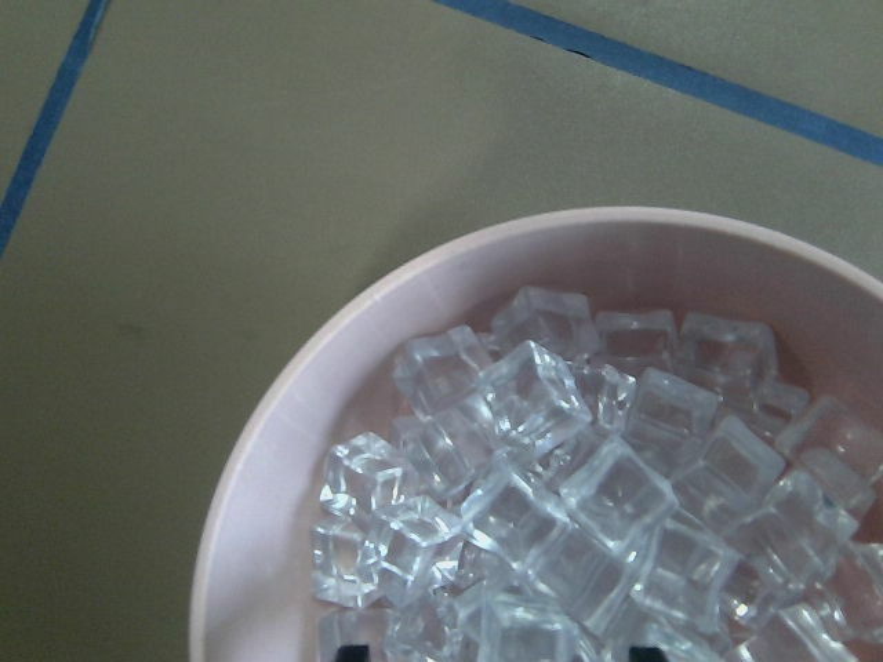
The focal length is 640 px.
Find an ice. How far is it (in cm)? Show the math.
Pixel: (549, 317)
Edges: (495, 315), (593, 328)
Size in the image = sqrt((593 - 495)**2 + (328 - 315)**2) = 99 px
Physical size ~ 3.1 cm
Depth = focal length * physical size / size in the image = 640 * 3.1 / 99 = 20.0 cm
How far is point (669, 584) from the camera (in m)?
0.181
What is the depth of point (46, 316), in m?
0.262
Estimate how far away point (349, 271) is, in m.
0.252
